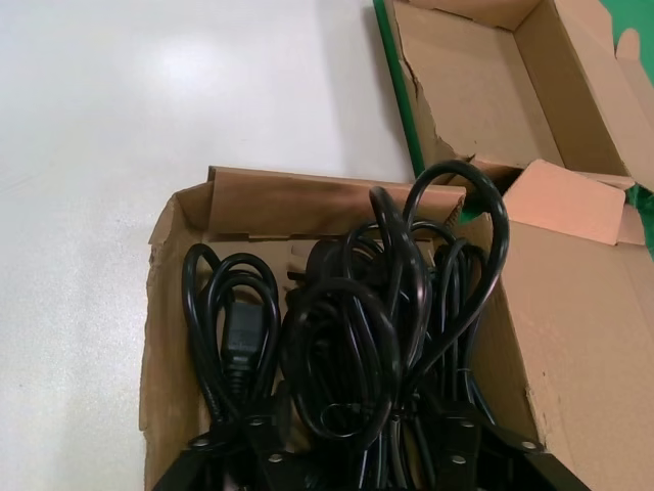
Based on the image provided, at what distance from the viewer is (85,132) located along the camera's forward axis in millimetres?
270

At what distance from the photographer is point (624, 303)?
0.347 meters

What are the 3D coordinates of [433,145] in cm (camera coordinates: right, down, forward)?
(7.8, -7.6, 29.7)

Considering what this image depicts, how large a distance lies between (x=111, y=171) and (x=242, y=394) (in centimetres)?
17.0

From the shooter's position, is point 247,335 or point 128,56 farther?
point 128,56

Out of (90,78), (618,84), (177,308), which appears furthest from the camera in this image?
(618,84)

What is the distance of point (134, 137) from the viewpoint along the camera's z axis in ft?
0.916

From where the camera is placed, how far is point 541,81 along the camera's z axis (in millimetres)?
434

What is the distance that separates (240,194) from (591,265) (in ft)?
1.012

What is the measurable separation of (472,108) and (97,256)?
1.151ft

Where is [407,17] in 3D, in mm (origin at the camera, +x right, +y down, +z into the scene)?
(81, -238, 411)

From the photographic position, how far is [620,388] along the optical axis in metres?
0.304

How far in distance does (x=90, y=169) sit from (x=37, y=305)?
93mm

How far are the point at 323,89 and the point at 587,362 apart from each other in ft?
0.997

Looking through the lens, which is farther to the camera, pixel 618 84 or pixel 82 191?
pixel 618 84

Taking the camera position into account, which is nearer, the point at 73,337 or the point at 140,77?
the point at 73,337

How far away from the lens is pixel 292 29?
366 mm

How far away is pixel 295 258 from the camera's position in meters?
0.274

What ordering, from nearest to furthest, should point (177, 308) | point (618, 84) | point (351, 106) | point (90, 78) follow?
point (177, 308) < point (90, 78) < point (351, 106) < point (618, 84)

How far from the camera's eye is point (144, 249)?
0.253 meters

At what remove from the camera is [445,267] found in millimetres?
258

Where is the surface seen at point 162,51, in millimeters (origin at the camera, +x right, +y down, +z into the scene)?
(-132, -156, 315)

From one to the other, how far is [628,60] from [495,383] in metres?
0.532
